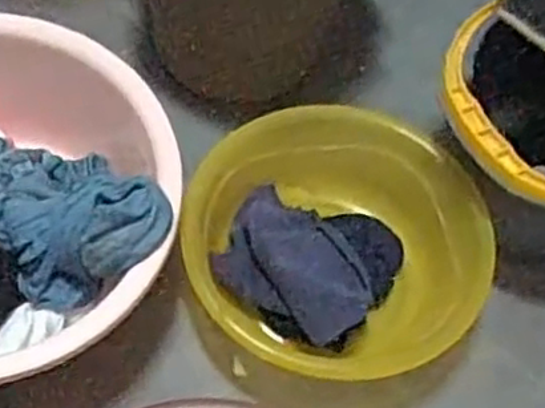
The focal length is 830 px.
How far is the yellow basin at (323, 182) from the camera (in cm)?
85.6
